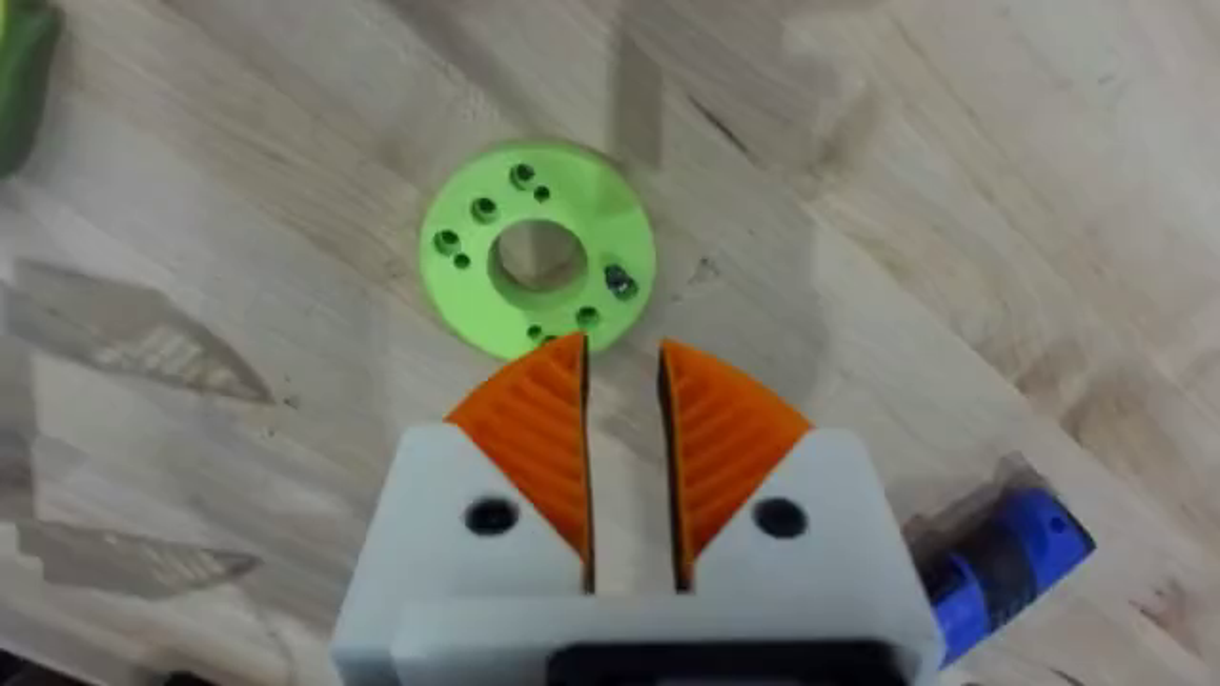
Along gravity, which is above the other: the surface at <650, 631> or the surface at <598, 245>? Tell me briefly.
Of the surface at <650, 631> and the surface at <598, 245>, the surface at <650, 631> is higher.
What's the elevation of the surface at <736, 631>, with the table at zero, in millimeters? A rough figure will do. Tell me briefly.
The surface at <736, 631> is 208 millimeters above the table.
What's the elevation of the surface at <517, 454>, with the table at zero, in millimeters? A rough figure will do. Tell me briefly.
Measured up from the table, the surface at <517, 454> is at 161 millimeters.
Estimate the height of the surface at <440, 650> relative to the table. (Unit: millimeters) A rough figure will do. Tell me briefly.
The surface at <440, 650> is 209 millimeters above the table.
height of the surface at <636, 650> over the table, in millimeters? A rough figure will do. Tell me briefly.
Relative to the table, the height of the surface at <636, 650> is 210 millimeters.
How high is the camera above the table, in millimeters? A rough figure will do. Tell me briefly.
The lens's height over the table is 265 millimeters.
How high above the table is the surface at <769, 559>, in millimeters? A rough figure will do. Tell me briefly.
Measured up from the table, the surface at <769, 559> is at 195 millimeters.
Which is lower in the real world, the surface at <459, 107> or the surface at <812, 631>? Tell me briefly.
The one that's lower is the surface at <459, 107>.
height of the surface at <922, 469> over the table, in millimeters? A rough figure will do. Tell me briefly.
The surface at <922, 469> is 0 millimeters above the table.
